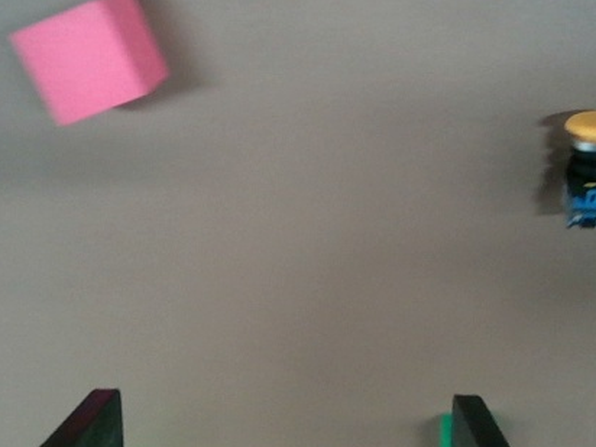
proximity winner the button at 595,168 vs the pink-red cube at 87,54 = The pink-red cube.
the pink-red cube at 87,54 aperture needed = 7.9 cm.
